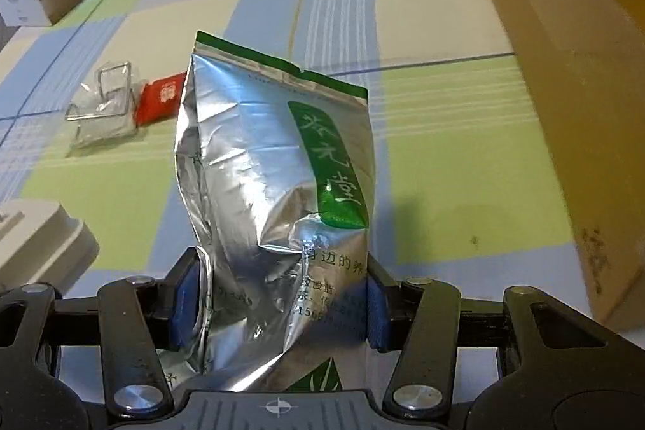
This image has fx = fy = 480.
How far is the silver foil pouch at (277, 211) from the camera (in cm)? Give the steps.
Actual span ≈ 5.2 cm
Edges: (187, 211), (372, 211)
Apparent span = 372 − 187 = 185 px
Distance = focal length × actual span / apparent span = 480 × 5.2 / 185 = 13.5 cm
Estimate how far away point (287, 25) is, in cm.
44.1
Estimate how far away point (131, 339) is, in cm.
7.2
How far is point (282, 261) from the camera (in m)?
0.115
